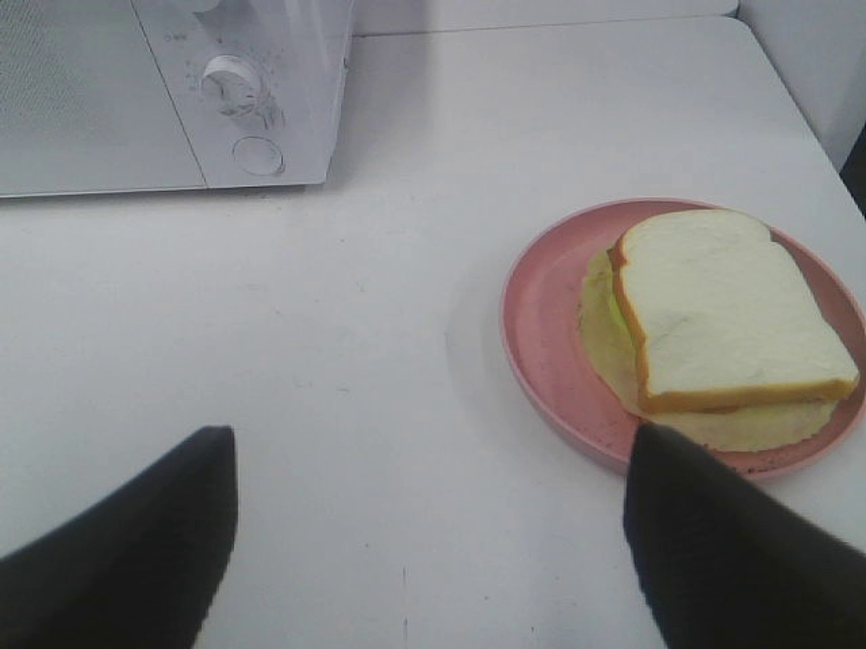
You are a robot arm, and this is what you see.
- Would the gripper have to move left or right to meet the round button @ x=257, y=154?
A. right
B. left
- B
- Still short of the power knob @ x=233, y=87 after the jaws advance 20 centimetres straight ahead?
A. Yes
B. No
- A
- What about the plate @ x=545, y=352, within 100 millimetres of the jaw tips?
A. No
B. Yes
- A
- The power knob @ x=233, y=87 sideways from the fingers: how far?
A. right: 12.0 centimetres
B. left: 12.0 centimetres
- B
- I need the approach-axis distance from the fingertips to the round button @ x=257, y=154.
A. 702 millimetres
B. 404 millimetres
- B
